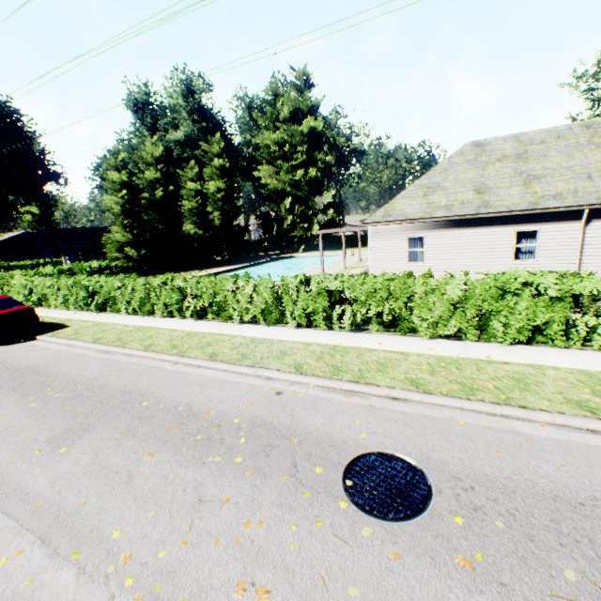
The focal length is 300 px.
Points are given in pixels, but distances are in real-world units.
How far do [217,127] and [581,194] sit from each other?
55.8m

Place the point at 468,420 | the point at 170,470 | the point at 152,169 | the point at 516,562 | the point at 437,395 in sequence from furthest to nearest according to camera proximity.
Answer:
the point at 152,169
the point at 437,395
the point at 468,420
the point at 170,470
the point at 516,562

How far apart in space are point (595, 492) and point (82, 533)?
622 cm

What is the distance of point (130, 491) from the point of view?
4176 mm

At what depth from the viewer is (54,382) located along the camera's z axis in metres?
7.79

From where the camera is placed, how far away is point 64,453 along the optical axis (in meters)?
5.07

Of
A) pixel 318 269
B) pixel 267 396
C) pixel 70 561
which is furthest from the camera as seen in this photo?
pixel 318 269

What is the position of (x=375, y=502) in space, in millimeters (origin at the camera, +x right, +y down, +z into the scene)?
(923, 2503, 3717)

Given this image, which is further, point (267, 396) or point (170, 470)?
point (267, 396)

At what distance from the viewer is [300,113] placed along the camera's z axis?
40656 mm

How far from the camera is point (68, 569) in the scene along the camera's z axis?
10.6ft

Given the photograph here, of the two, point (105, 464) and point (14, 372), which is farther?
point (14, 372)

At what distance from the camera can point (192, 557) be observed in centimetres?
325

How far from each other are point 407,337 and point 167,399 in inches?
253

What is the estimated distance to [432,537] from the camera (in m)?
3.26

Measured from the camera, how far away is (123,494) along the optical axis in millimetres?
4137

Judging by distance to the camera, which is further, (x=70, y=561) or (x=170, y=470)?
(x=170, y=470)

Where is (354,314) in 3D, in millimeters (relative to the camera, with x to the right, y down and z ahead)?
(1819, 459, 10125)

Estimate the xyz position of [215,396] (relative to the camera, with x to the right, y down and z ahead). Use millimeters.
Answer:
(-1837, 2081, 6496)

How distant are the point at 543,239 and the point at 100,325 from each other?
2039 cm

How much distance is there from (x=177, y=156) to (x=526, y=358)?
49.9 m

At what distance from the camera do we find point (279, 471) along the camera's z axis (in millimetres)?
4312

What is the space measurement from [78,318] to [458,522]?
16388mm
